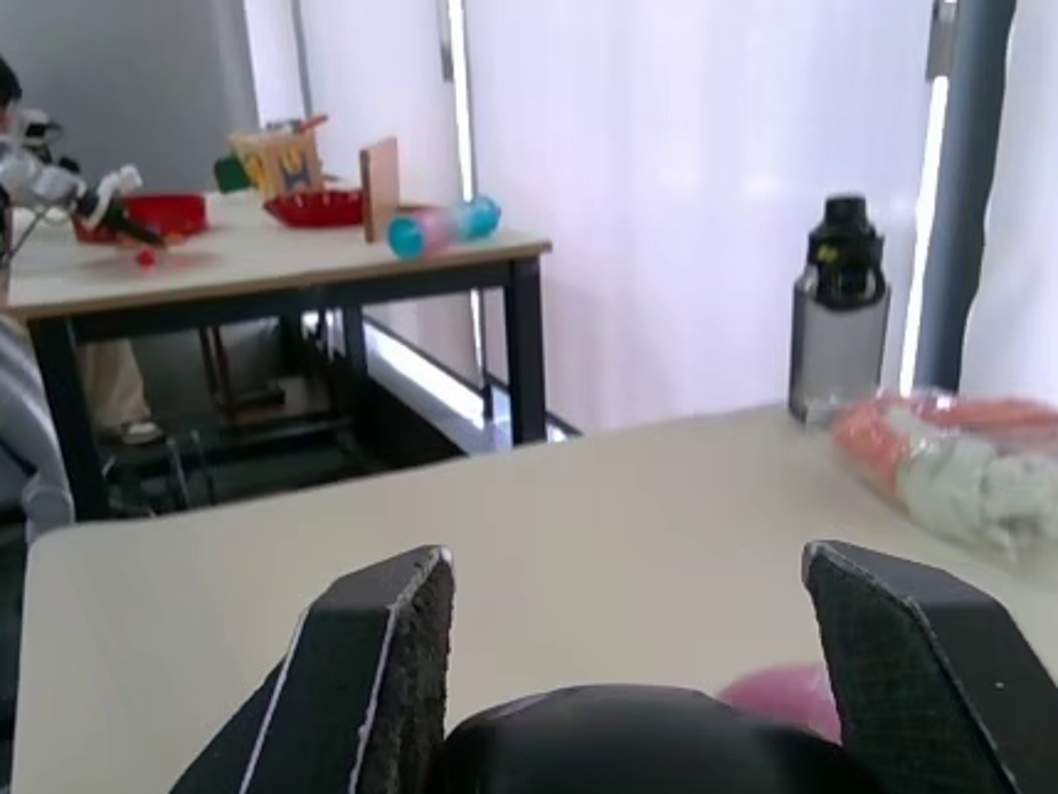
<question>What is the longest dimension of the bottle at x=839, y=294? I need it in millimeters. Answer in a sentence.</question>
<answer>I'd guess 206 millimeters.</answer>
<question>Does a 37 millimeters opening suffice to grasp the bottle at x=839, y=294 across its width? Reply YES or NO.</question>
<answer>NO</answer>
